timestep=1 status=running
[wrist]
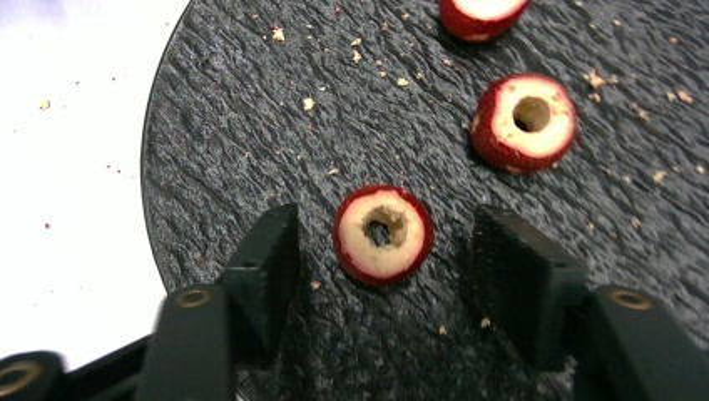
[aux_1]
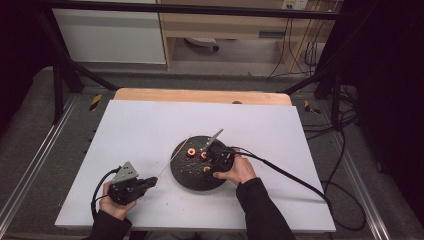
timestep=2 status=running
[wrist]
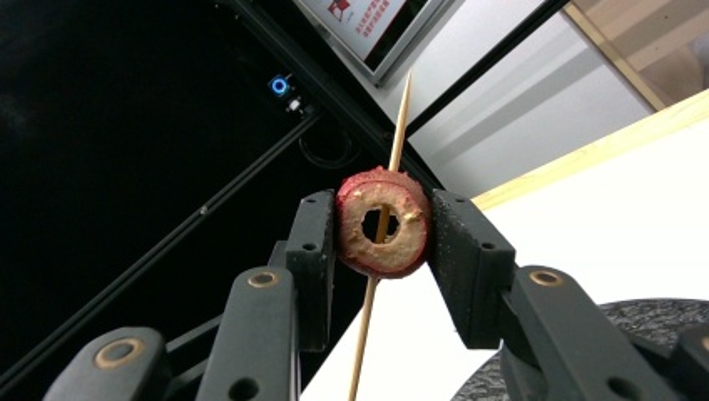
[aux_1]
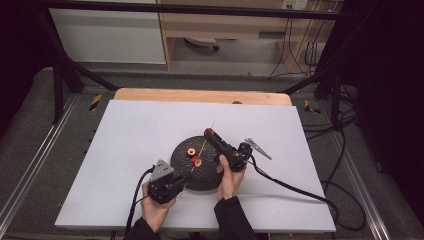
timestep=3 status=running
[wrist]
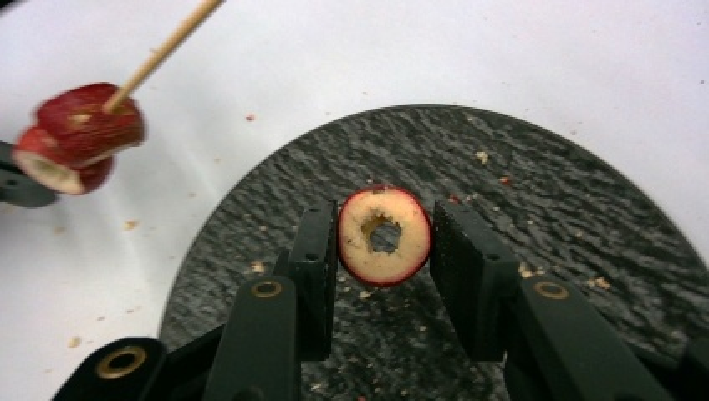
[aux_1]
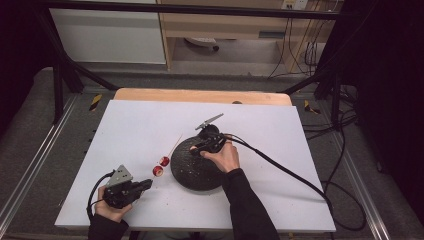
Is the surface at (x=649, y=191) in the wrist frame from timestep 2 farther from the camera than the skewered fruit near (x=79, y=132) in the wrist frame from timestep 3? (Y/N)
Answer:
Y
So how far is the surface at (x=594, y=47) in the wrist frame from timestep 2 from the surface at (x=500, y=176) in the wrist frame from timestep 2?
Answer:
66.5 centimeters
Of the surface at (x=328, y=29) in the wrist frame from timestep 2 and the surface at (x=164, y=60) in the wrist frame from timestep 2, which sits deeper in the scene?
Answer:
the surface at (x=328, y=29) in the wrist frame from timestep 2
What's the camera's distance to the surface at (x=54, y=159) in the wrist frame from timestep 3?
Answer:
12.6 centimeters
